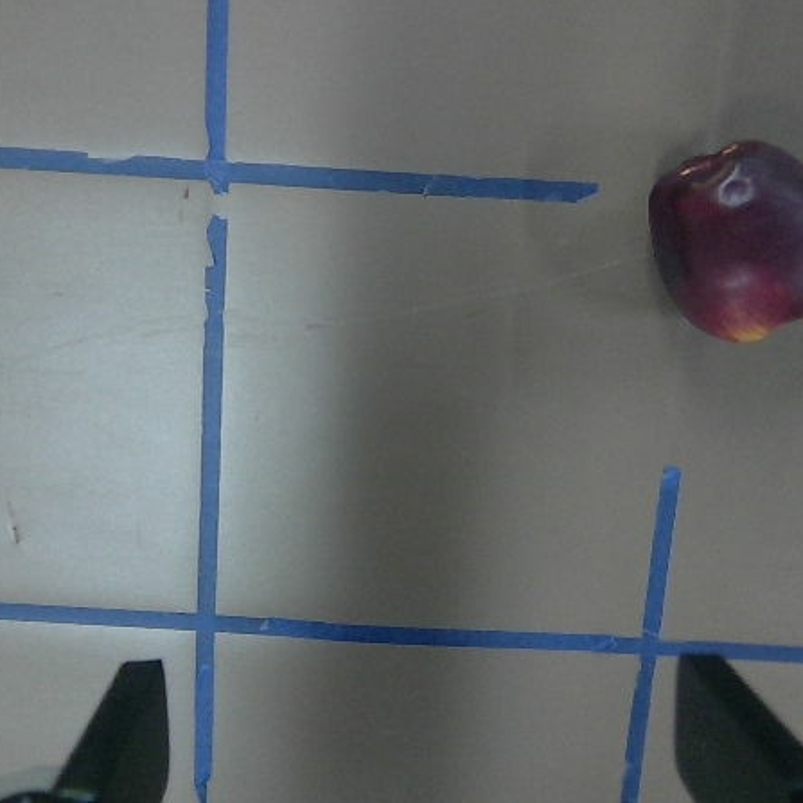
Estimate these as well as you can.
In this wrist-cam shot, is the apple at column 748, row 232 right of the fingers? yes
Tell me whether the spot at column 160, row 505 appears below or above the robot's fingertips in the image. above
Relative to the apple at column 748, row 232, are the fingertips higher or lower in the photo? lower
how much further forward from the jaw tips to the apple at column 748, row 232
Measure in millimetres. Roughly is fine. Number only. 204
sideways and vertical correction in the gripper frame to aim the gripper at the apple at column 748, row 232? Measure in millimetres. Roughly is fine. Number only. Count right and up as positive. [153, 95]
